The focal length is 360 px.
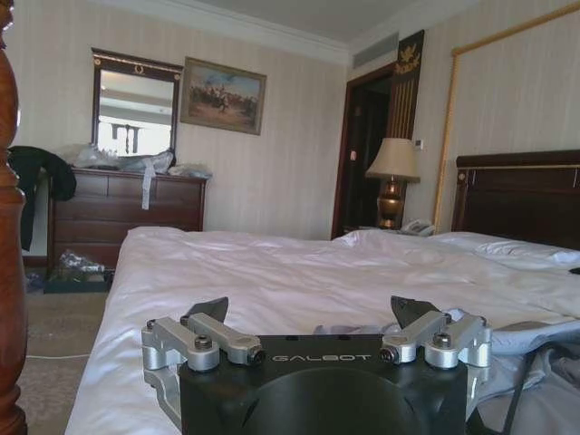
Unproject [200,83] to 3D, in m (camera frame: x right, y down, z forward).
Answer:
(-0.881, -1.345, 3.463)

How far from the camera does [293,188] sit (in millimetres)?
3996

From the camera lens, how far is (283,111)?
12.592 feet

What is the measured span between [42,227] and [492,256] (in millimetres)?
3069

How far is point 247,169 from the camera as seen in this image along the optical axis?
376.6 centimetres

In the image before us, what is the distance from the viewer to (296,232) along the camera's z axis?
408.3 cm

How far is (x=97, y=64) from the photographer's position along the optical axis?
3.059 metres

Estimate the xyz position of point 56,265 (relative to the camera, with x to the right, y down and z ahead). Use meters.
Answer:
(-1.819, 0.341, 2.746)

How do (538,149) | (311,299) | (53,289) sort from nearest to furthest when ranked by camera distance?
(311,299) < (538,149) < (53,289)

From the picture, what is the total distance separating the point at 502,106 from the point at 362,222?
2.104m

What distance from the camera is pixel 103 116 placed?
10.290 feet

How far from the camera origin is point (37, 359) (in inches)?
63.44

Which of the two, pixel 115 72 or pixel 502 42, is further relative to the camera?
pixel 115 72

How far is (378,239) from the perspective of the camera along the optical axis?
1.789 m

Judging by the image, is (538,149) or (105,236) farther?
(105,236)

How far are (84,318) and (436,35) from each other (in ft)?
10.660

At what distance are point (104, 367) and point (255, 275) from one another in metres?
0.518

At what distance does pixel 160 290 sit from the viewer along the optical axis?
0.770 meters

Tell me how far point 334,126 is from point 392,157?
1.475 m

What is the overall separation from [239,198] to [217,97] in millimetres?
1038

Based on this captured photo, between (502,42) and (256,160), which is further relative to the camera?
(256,160)

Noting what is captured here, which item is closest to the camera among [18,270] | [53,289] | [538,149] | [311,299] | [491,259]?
[18,270]

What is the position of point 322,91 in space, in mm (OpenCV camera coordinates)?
(344, -1453, 3983)
